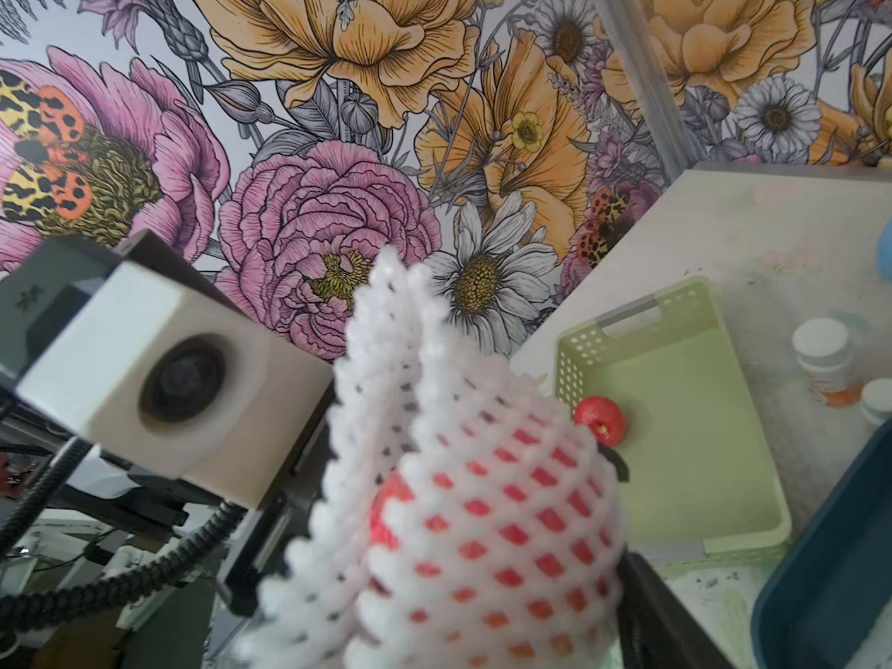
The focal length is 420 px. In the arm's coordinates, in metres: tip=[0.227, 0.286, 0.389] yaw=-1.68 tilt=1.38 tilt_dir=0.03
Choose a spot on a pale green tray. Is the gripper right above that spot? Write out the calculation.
Pale green tray: at (668, 458)
Going straight down, the gripper lands at: (491, 570)
Error right in the picture ≈ -0.028 m (as if seen from straight overhead; perspective puts the point's pixel right of the landing spot)
Error up in the picture ≈ 0.242 m
Picture right, in the arm's axes = (cos(yaw), sin(yaw)) = (cos(-1.68), sin(-1.68)) = (-0.109, -0.994)
Picture up, in the arm's axes = (-sin(yaw), cos(yaw)) = (0.994, -0.109)
Move = error right · picture right + error up · picture up = -0.028 · (-0.109, -0.994) + 0.242 · (0.994, -0.109) = (0.244, 0.001) m
Target = tip + move = (0.227, 0.286) + (0.244, 0.001) = (0.471, 0.287) m
Distance to move = √(0.244² + 0.001²) = 0.244 m
Lined up (within 0.02 m)? 0.244 ≥ 0.02, so no
